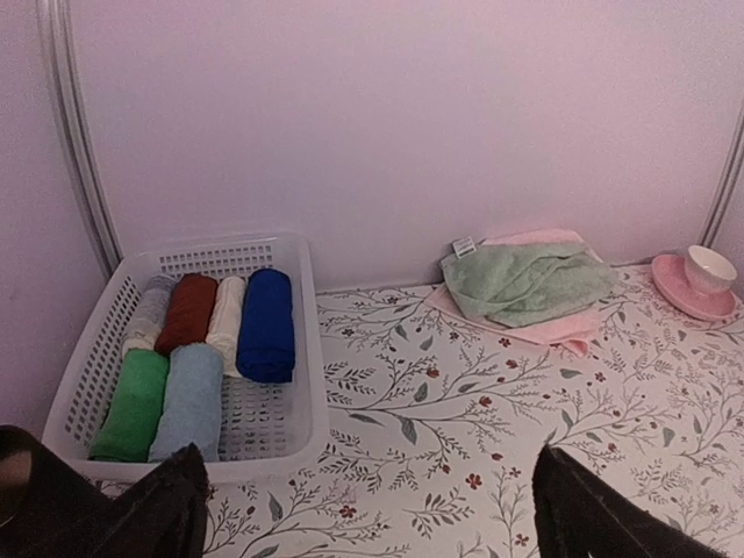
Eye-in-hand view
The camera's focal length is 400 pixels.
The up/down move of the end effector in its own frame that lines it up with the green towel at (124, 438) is 17.5 cm down.
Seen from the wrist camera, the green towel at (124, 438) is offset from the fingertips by 22.4 cm left.
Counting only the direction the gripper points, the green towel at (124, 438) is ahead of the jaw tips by 13.7 cm.
